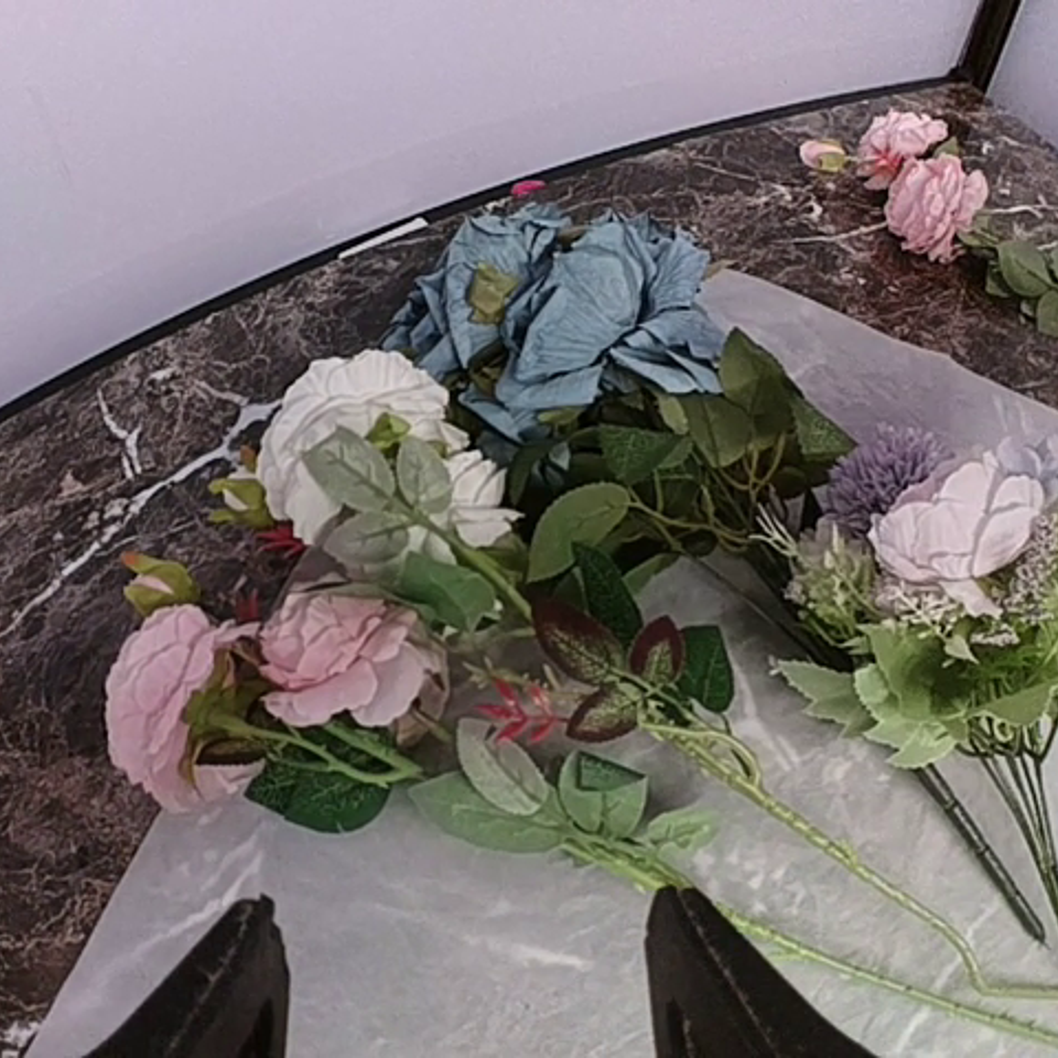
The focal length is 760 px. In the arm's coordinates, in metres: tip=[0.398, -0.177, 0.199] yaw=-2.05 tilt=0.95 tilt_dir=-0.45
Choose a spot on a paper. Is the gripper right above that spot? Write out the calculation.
Paper: at (433, 946)
Spot straight below the gripper: (486, 932)
Offset right in the image ~ -0.020 m
Offset up in the image ~ -0.006 m
Image right, in the arm's axes = (cos(yaw), sin(yaw)) = (cos(-2.05), sin(-2.05)) = (-0.461, -0.887)
Image up, in the arm's axes = (-sin(yaw), cos(yaw)) = (0.887, -0.461)
Move = offset right * image right + offset up * image up = -0.020 * (-0.461, -0.887) + (-0.006) * (0.887, -0.461) = (0.004, 0.021) m
New position = tip + move = (0.398, -0.177) + (0.004, 0.021) = (0.402, -0.156) m
Length of the move = sqrt(0.004**2 + 0.021**2) = 0.021 m
Lined up (within 0.02 m)? 0.021 >= 0.02, so no
